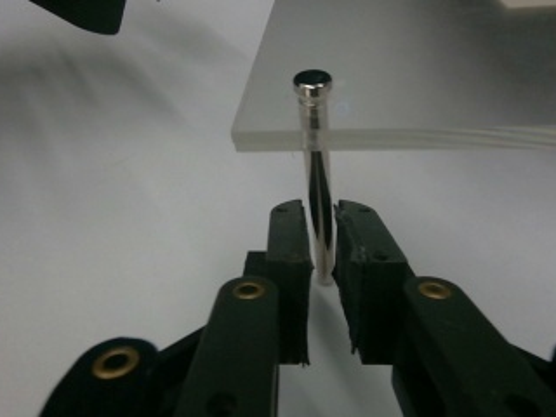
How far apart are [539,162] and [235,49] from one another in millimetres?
159

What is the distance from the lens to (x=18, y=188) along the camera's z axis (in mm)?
165

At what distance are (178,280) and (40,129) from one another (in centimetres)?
11.6

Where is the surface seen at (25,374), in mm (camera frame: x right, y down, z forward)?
(-79, 52, 119)

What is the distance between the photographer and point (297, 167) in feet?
0.511

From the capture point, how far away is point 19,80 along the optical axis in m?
0.213

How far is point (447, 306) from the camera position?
0.206 ft

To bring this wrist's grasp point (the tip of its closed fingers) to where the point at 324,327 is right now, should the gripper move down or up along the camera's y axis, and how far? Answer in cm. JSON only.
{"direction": "down", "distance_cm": 3.1}

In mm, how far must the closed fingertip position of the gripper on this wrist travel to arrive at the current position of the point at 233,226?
42

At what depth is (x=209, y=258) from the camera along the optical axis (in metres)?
0.136

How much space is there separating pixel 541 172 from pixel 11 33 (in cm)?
30.5

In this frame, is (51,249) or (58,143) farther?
(58,143)

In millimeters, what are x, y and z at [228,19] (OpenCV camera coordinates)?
(-30, -115, 230)

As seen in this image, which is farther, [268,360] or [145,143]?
[145,143]

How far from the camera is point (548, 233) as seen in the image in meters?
0.126

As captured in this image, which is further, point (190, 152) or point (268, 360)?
point (190, 152)

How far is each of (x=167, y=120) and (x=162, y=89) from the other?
2.5cm

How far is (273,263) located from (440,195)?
9.3cm

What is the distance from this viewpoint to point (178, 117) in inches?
7.17

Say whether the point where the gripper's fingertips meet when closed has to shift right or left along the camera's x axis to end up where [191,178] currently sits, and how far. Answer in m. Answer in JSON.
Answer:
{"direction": "left", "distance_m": 0.048}

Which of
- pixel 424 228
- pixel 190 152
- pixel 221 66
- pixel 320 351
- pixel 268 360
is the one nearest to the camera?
pixel 268 360

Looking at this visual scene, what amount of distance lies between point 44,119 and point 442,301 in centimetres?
20.2

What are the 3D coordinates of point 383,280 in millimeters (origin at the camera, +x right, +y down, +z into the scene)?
(20, 13, 70)

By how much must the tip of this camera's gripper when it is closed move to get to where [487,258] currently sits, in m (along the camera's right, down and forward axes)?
(0.058, 0.010, 0.012)

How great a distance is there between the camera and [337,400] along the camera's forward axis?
4.14 inches

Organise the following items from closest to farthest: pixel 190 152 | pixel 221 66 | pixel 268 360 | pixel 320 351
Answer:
1. pixel 268 360
2. pixel 320 351
3. pixel 190 152
4. pixel 221 66

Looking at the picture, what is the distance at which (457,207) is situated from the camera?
13.7cm
